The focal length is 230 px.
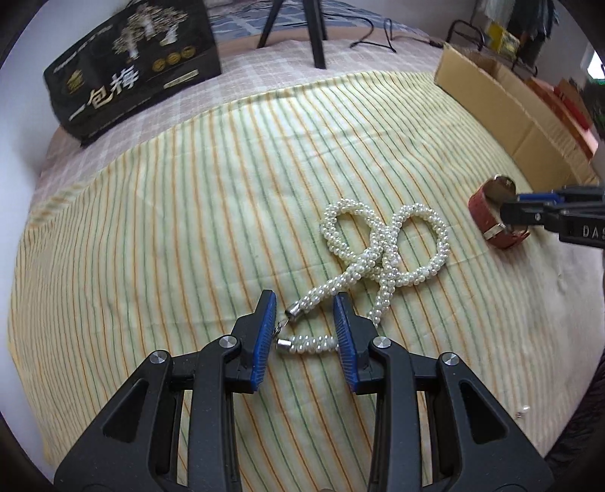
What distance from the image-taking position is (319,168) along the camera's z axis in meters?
0.157

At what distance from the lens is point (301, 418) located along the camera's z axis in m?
0.094

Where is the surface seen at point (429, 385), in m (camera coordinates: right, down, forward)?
(0.043, 0.050, 0.059)

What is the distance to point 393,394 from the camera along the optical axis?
0.166ft

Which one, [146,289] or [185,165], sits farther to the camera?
[185,165]

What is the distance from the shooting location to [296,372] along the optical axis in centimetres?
10.5

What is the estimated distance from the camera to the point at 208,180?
0.503 feet

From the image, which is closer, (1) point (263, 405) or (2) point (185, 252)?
(1) point (263, 405)

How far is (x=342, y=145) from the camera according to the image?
0.546 feet

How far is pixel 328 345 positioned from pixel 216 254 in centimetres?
8.1

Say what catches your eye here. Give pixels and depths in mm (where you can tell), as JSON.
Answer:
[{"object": "striped cloth", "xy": [170, 226], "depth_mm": 137}, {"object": "watch", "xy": [495, 211]}, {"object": "looped pearl necklace", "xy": [385, 246]}]

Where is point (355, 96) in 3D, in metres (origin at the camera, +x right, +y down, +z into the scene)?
(0.052, -0.142, 0.197)

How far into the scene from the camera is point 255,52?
266mm

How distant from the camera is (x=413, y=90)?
0.211 meters

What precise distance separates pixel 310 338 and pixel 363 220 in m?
0.077

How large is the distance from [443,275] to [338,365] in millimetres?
82

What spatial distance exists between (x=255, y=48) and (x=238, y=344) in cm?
40.5

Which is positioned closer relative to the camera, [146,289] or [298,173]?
[146,289]
